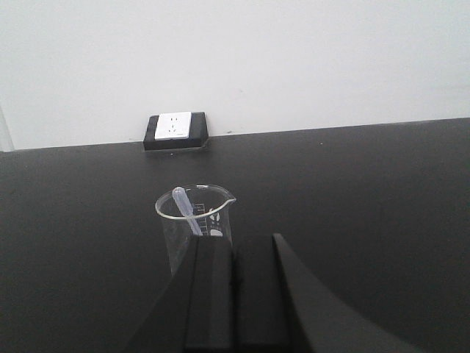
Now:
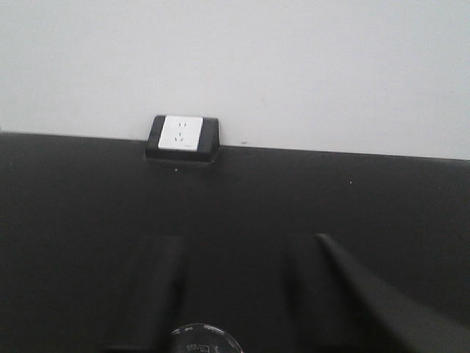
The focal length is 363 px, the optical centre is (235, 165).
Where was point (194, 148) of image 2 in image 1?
[186, 136]
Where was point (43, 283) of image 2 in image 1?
[64, 224]
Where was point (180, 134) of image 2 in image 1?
[172, 126]
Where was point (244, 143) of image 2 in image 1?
[229, 132]
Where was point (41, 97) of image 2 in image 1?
[49, 113]
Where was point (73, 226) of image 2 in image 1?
[85, 193]
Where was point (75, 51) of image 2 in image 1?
[78, 68]
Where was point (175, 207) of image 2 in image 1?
[172, 173]
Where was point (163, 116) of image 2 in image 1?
[157, 115]
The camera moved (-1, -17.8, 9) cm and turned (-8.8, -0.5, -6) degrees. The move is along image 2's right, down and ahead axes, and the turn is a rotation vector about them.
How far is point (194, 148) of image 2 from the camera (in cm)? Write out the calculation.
Match in image 1: (186, 136)
Lens distortion: small
Corrected for the turn = (186, 136) rotated by (8.8, 0.5, 6) degrees = (194, 74)
Disparity in y = 74 - 148 = -74 px
Pixels from centre = 74 - 165 = -91 px
Depth = (focal length · move down - pixels from centre · move ahead) / disparity = (363 · (-17.8) - (-91) · 9) / (-74) = (-6461.4 - (-819)) / (-74) = -5642.4 / (-74) = 76.2 cm
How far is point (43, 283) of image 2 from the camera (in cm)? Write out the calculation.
Match in image 1: (64, 224)
Lens distortion: small
Corrected for the turn = (64, 224) rotated by (8.8, 0.5, 6) degrees = (67, 150)
Disparity in y = 150 - 283 = -133 px
Pixels from centre = 150 - 165 = -15 px
Depth = (focal length · move down - pixels from centre · move ahead) / disparity = (363 · (-17.8) - (-15) · 9) / (-133) = (-6461.4 - (-135)) / (-133) = -6326.4 / (-133) = 47.6 cm
